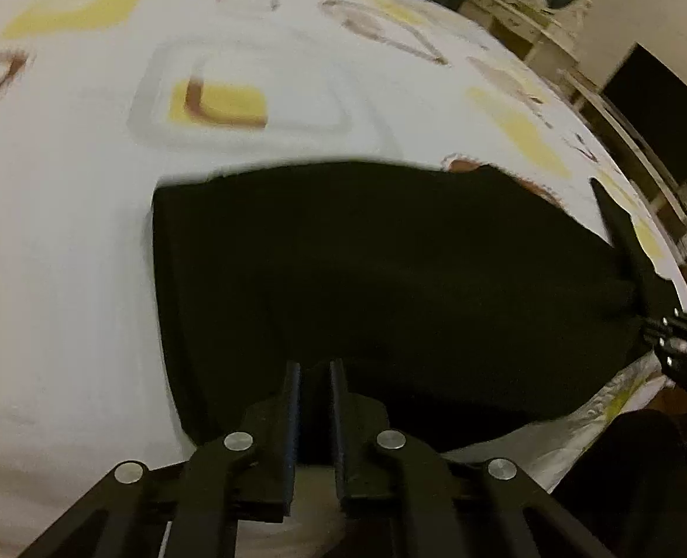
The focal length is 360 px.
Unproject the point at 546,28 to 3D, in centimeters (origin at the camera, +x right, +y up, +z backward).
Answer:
(156.3, 185.3, -188.1)

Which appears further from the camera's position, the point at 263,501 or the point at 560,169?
the point at 560,169

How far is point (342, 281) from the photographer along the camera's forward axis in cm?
19.1

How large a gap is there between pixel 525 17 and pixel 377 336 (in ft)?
9.46

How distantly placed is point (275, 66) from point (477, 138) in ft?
0.87

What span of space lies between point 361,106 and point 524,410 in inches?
12.43

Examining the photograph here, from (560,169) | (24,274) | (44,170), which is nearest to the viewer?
(24,274)

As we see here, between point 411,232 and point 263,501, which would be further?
point 411,232

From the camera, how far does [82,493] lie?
0.327 ft

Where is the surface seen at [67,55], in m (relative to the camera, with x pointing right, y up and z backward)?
(-0.285, 0.241, -0.239)

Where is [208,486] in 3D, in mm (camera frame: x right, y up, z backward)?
(-27, -43, -62)

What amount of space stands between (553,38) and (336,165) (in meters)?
2.63

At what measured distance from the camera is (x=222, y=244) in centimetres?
18.4

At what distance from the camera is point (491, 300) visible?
0.23m

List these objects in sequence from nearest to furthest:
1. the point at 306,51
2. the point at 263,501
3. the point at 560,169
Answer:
the point at 263,501
the point at 306,51
the point at 560,169

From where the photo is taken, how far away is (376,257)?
216 mm

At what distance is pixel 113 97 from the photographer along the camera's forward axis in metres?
0.23

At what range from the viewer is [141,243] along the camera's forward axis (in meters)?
0.17

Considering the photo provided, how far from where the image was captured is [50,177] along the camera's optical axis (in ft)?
0.55

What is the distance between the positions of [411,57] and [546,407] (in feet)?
1.89

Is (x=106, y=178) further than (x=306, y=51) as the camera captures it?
No

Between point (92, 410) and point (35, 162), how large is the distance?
0.18 metres

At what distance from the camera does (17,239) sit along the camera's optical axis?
0.460ft
